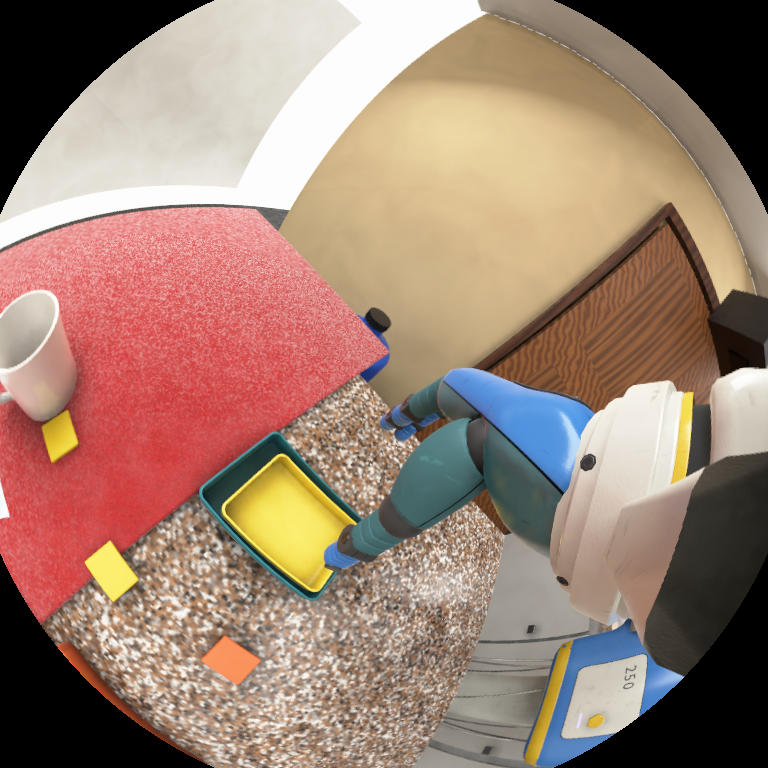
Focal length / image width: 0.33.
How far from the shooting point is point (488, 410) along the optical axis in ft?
0.265

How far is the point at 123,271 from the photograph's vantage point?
0.217 metres

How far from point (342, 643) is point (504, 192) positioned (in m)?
1.556

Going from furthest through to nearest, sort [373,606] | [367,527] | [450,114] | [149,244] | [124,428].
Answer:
[450,114], [149,244], [373,606], [124,428], [367,527]

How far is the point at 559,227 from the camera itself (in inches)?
33.02

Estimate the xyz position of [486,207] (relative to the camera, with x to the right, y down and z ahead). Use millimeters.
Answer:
(504, -868, 962)

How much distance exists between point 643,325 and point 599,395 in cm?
43.8

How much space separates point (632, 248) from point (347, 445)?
143.2 centimetres

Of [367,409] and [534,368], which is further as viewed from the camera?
[534,368]

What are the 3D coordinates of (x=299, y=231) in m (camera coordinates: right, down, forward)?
(-0.585, -1.055, 1.464)

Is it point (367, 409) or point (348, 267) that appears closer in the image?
point (367, 409)

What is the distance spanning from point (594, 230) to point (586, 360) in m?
0.654

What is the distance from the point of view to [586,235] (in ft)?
2.575

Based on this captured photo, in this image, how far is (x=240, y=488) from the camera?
0.207 m

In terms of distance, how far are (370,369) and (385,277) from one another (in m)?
0.613

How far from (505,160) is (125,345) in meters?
1.524

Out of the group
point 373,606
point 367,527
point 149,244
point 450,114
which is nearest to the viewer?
point 367,527

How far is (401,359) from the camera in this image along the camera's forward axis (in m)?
1.527

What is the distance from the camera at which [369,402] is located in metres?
0.440

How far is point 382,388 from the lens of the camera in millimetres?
1677

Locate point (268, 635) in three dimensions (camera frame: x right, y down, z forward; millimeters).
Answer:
(-117, 255, 145)

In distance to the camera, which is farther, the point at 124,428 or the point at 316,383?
the point at 316,383

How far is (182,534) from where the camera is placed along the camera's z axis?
160 millimetres
